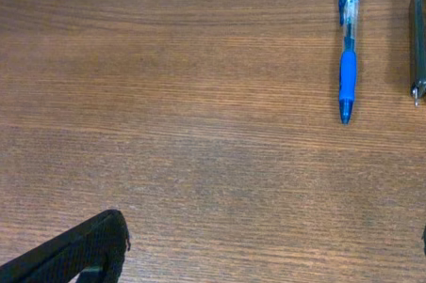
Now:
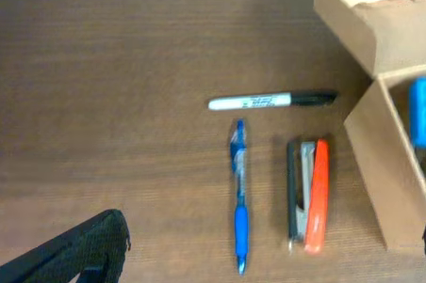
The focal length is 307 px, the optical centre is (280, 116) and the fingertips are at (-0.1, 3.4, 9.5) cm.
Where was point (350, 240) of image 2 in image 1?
out of view
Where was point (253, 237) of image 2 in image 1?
[361, 90]
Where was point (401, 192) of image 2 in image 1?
out of view
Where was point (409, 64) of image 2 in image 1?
out of view
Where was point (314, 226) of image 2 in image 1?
out of view
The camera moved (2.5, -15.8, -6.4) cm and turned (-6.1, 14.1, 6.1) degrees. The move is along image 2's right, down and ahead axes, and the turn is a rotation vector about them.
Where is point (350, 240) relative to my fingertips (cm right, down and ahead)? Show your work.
In image 1: out of view, so can't triangulate
Estimated depth ≈ 29.0 cm
Right of the camera = (x - centre x) × depth / focal length = (350 - 280) × 29.0 / 307 = 6.6 cm
Down from the camera = (y - centre y) × depth / focal length = (240 - 116) × 29.0 / 307 = 11.7 cm
Offset = (right, down, depth) - fingertips = (6.6, 11.7, 29.0) - (-0.1, 3.4, 9.5) = (6.7, 8.3, 19.5) cm
If I closed now, would that point be between the fingertips? no
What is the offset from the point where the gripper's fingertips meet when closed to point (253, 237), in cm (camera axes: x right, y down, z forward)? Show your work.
In image 1: (361, 90)
Lens distortion: small
Corrected for the turn = (361, 90) rotated by (6.1, -14.1, -6.1) degrees = (279, 54)
Disparity in y = 54 - 237 = -183 px
Pixels from centre = 54 - 116 = -62 px
Depth = (focal length × move down - pixels from centre × move ahead) / disparity = (307 × (-15.8) - (-62) × (-6.4)) / (-183) = (-4850.6 - 396.8) / (-183) = -5247.4 / (-183) = 28.7 cm
Right of the camera = (x - centre x) × depth / focal length = (253 - 280) × 28.7 / 307 = -2.5 cm
Down from the camera = (y - centre y) × depth / focal length = (237 - 116) × 28.7 / 307 = 11.3 cm
Offset = (right, down, depth) - fingertips = (-2.5, 11.3, 28.7) - (-0.1, 3.4, 9.5) = (-2.4, 7.9, 19.2) cm
If I closed now, would that point be between the fingertips? no
